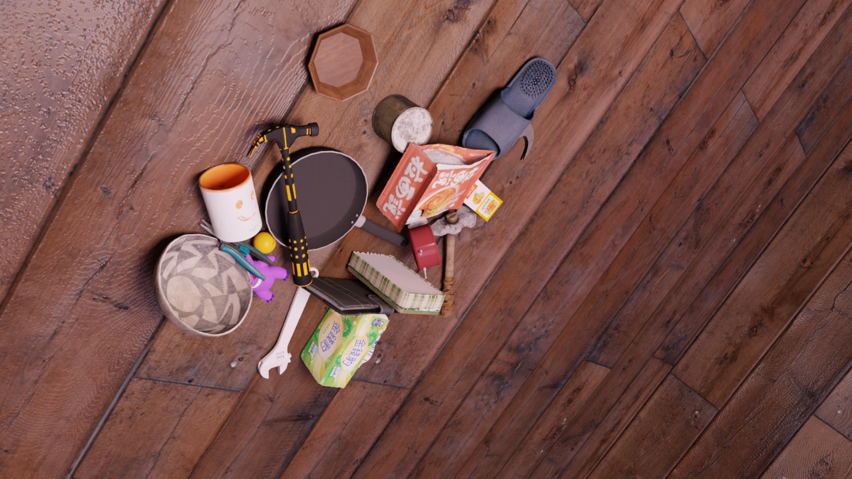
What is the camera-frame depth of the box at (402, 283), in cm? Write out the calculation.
Edges: (354, 251), (437, 313)
Actual span across the view: about 21.2 cm
Apparent span = sqrt((437 - 354)^2 + (313 - 251)^2) = 104 px
Focal length: about 610 px
Distance from the camera = focal length * actual span / apparent span = 610 * 21.2 / 104 = 124.3 cm
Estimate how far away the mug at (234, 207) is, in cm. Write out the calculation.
Edges: (221, 163), (241, 241)
Actual span across the view: about 13.3 cm
Apparent span = sqrt((241 - 221)^2 + (241 - 163)^2) = 81 px
Distance from the camera = focal length * actual span / apparent span = 610 * 13.3 / 81 = 100.2 cm
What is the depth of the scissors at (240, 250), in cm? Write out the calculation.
Edges: (200, 225), (263, 274)
Actual span across the view: about 14.0 cm
Apparent span = sqrt((263 - 200)^2 + (274 - 225)^2) = 80 px
Distance from the camera = focal length * actual span / apparent span = 610 * 14.0 / 80 = 106.8 cm
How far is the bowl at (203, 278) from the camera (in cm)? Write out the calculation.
Edges: (203, 234), (204, 336)
Actual span across the view: about 17.2 cm
Apparent span = sqrt((204 - 203)^2 + (336 - 234)^2) = 102 px
Distance from the camera = focal length * actual span / apparent span = 610 * 17.2 / 102 = 102.9 cm
